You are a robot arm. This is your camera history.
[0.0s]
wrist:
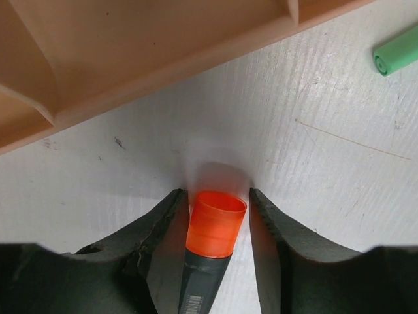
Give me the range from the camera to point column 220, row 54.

0.085 metres

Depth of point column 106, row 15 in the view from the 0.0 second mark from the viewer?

0.093 metres

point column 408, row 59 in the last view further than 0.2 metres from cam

nope

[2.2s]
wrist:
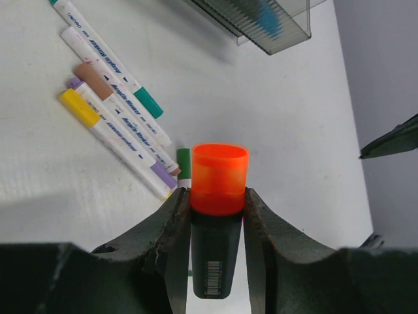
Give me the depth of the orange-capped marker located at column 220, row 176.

0.124 metres

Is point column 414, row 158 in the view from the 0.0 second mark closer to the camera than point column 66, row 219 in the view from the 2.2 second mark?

yep

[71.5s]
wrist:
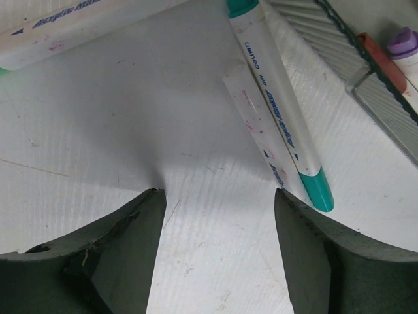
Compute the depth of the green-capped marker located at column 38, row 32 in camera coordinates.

0.104 metres

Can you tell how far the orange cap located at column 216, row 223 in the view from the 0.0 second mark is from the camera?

0.134 metres

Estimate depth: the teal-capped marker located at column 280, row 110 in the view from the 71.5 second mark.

0.129 metres

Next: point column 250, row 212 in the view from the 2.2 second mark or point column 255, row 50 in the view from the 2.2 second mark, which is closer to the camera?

point column 250, row 212 in the view from the 2.2 second mark

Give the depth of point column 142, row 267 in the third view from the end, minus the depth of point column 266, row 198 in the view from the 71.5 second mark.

-0.099 metres

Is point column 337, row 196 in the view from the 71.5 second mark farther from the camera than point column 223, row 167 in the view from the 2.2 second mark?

yep

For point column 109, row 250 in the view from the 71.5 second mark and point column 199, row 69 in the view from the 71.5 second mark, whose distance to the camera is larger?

point column 199, row 69 in the view from the 71.5 second mark

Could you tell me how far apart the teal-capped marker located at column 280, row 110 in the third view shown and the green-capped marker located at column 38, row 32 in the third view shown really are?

0.100 metres

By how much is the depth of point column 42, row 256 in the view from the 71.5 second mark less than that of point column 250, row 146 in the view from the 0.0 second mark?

0.077 metres

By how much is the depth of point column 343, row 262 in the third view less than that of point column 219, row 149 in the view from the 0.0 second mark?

0.076 metres

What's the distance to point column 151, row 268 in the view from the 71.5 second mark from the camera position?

0.125 metres

